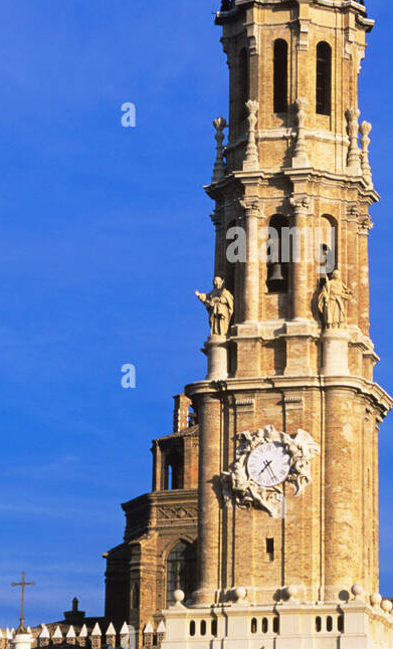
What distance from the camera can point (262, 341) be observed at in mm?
74235

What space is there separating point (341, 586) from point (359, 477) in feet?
13.2

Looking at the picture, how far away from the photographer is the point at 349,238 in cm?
7639

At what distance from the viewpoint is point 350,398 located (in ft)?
239

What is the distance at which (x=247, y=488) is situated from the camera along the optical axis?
7194cm

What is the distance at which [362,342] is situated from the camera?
2950 inches

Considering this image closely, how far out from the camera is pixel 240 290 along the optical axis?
7549cm

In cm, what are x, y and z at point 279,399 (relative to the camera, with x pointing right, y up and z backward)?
(269, -242, -7312)

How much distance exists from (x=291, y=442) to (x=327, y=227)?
27.0 ft

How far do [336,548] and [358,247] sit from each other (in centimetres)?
1126

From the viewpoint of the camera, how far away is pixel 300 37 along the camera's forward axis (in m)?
76.6

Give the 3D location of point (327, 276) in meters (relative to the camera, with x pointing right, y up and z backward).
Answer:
(4.34, 1.59, -75.13)

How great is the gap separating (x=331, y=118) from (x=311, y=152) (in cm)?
195

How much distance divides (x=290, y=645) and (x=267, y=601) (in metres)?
1.87

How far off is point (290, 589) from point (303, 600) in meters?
0.52

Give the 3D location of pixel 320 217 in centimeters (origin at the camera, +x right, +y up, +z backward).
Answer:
(415, 360, -7598)

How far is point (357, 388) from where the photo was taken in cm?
7302

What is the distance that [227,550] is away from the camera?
72243 millimetres
